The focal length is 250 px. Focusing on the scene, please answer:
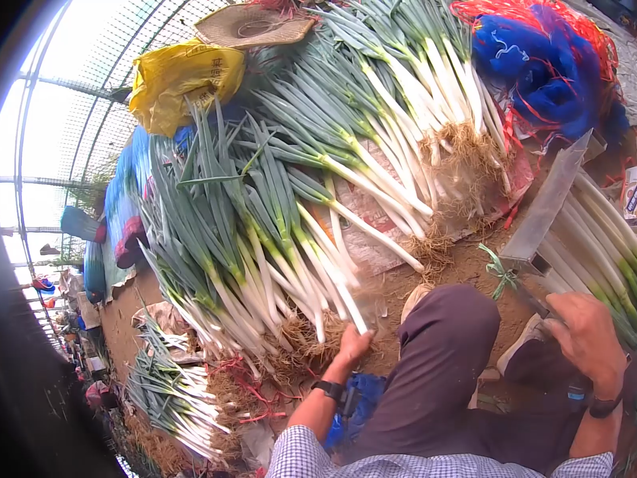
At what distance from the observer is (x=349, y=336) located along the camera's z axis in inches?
21.56

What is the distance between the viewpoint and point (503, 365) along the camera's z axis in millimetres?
486

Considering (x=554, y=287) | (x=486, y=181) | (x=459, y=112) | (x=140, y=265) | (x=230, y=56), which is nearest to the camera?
(x=554, y=287)

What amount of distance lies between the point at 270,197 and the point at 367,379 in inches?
27.21

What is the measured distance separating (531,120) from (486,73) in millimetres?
208

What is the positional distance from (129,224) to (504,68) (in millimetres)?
1856

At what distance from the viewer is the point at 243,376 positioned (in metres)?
0.948

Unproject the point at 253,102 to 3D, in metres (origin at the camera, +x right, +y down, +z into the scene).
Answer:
(-0.292, -0.571, 0.898)

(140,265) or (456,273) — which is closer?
(456,273)

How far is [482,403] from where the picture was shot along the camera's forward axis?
528 millimetres

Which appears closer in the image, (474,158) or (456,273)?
(474,158)

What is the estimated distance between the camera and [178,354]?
104.0 centimetres

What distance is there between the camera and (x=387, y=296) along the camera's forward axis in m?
0.683

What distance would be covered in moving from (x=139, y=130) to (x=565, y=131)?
2.020 m

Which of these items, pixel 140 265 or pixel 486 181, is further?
pixel 140 265

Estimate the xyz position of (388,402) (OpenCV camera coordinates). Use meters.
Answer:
(0.100, 0.250, 0.302)

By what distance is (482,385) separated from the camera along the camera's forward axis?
54.4 centimetres

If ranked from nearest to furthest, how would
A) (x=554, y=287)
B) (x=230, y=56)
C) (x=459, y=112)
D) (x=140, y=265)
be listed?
(x=554, y=287) < (x=459, y=112) < (x=230, y=56) < (x=140, y=265)

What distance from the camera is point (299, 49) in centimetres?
81.9

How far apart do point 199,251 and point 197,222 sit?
0.089m

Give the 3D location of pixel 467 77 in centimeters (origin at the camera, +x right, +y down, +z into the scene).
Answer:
(38.9, -45.5, 47.2)

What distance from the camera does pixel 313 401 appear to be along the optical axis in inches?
15.64

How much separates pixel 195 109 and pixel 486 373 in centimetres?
126.4
